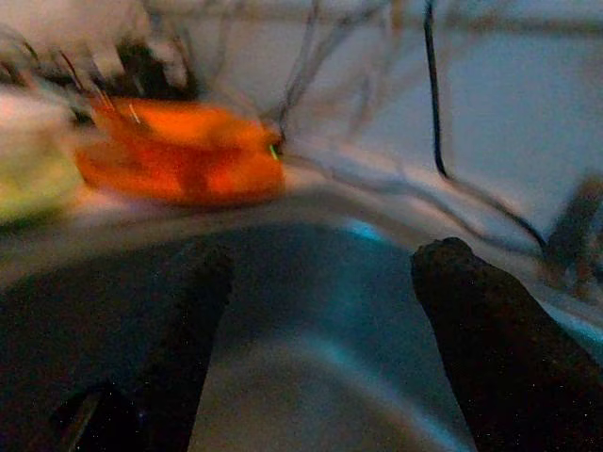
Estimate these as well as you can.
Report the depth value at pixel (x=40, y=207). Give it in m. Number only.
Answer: 0.277
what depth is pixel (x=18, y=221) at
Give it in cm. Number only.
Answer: 25.8
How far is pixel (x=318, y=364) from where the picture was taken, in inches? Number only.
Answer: 16.0
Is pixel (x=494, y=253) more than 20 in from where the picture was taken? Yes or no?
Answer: no
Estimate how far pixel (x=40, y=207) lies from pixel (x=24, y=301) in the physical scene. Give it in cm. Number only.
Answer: 7.9
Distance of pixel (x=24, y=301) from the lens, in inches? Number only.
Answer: 9.0
